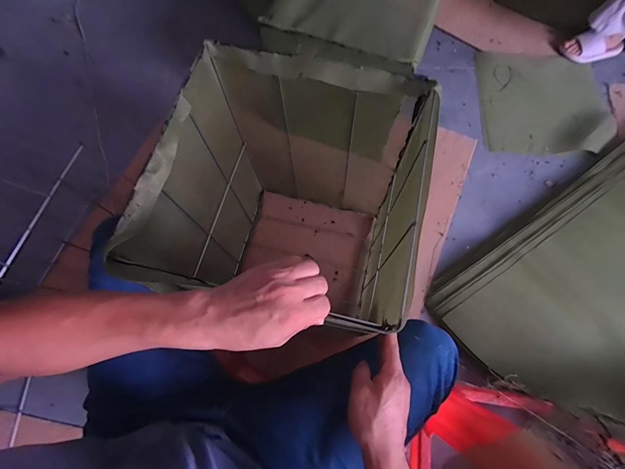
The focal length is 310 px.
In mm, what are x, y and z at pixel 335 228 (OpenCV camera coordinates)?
(76, -20, 1028)

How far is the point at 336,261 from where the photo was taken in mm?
986

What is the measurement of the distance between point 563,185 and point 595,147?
19.8cm

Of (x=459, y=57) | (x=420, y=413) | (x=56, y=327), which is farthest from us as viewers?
(x=459, y=57)

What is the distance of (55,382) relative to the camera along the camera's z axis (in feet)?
2.898

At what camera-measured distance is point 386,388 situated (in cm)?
37.1

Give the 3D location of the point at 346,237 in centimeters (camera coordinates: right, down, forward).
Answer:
(11.2, 0.9, 101.5)

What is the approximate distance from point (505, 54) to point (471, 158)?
0.519m

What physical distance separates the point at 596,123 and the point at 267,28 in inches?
46.00

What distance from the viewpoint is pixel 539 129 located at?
1.130 metres

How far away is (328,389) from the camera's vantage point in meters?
0.512

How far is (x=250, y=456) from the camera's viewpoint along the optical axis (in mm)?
439

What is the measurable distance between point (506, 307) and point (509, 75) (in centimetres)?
91.2

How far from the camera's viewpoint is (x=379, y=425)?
35.6cm

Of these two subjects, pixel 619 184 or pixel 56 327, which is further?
pixel 619 184

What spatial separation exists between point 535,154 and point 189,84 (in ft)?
3.776

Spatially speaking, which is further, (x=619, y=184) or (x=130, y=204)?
(x=619, y=184)

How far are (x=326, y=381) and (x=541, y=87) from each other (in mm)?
1330

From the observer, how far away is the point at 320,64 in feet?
1.689

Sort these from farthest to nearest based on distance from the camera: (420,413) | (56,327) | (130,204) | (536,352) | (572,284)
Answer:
(572,284)
(536,352)
(420,413)
(130,204)
(56,327)

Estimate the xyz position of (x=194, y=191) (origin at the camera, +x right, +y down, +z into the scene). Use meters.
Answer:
(-0.239, -0.087, 0.636)

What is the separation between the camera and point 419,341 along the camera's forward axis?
52.5 cm

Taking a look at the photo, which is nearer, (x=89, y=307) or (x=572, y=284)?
(x=89, y=307)
